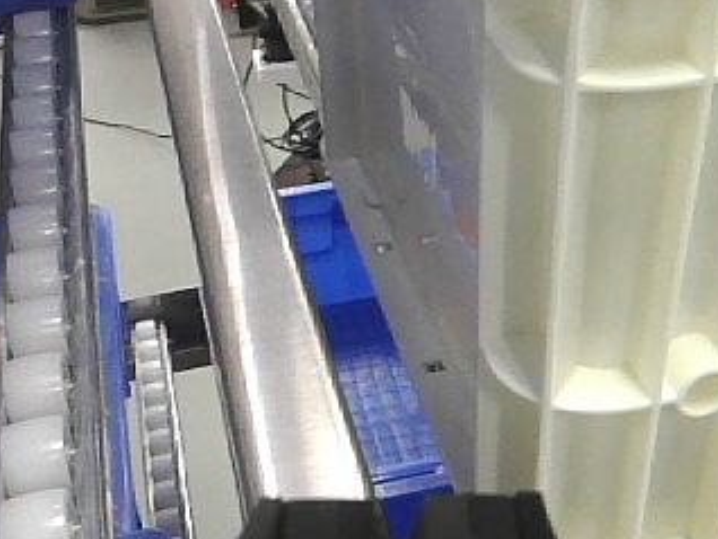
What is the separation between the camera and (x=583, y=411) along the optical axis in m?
0.27

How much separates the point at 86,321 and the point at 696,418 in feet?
0.83

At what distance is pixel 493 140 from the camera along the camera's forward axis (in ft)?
0.83

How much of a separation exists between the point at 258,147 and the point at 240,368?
0.452 feet

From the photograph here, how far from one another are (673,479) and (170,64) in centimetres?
38.4

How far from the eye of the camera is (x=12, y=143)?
22.01 inches

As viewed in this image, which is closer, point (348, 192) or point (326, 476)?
point (326, 476)

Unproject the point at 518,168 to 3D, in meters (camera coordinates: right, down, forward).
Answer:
(0.036, -0.023, 0.252)

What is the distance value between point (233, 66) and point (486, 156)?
0.35 metres

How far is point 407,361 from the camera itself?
0.42 metres

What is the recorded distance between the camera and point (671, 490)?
30.3cm

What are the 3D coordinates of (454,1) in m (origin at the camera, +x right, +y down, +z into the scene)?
(0.023, -0.066, 0.275)

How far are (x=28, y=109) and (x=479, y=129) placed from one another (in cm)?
38.7

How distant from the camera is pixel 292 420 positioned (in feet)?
1.25

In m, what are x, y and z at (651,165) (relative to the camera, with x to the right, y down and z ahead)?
(0.063, -0.022, 0.240)

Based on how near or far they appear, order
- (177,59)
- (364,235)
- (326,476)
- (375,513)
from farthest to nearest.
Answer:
1. (177,59)
2. (364,235)
3. (326,476)
4. (375,513)

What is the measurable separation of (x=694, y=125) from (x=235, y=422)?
214 mm

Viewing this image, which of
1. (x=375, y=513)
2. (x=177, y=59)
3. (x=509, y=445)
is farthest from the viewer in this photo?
(x=177, y=59)

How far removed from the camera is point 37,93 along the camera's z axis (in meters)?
0.60

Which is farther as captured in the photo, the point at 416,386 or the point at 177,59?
the point at 177,59

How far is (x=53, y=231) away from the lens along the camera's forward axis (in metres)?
0.49

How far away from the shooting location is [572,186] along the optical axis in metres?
0.24
